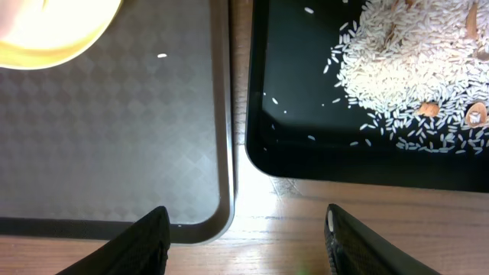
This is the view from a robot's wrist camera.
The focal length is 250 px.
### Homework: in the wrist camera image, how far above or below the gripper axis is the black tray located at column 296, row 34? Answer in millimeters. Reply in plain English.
In the end effector's frame, the black tray located at column 296, row 34's up/down displacement from the approach line is 64 millimetres up.

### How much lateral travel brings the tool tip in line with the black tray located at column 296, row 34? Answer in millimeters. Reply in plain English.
The lateral offset of the black tray located at column 296, row 34 from the gripper fingertips is 37 millimetres to the right.

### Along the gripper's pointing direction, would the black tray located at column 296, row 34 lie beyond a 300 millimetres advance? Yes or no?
No.

